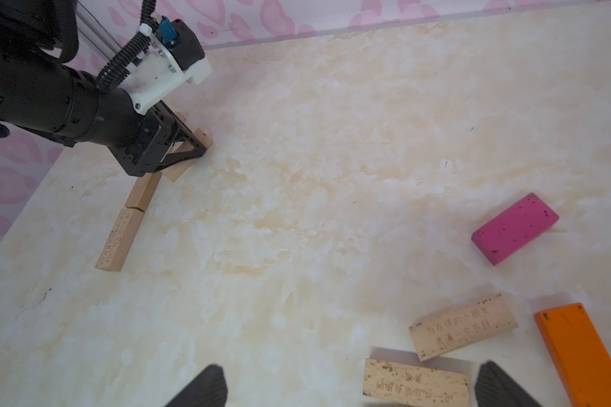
Looking through the wrist camera, on which side of the gripper would you find the magenta block at x=515, y=227: right or left? -> right
To set a cup down right next to the magenta block at x=515, y=227, which side of the image should it go on, left or right? -> right
